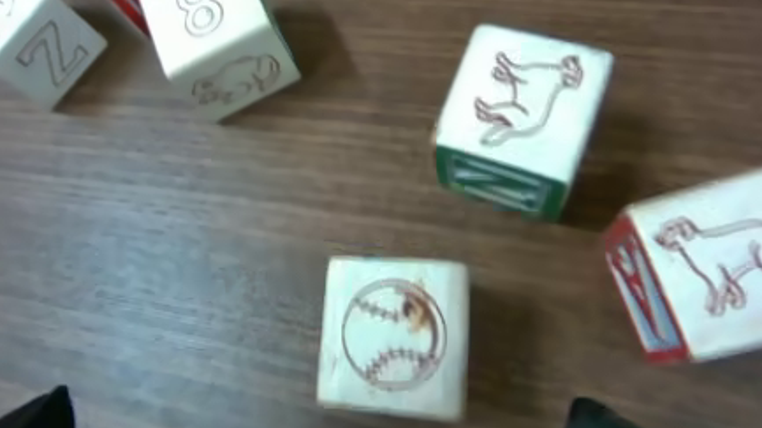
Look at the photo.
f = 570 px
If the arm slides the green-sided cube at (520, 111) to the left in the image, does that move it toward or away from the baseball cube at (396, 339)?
Toward.
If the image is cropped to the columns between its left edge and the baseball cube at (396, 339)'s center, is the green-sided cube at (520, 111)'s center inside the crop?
No.
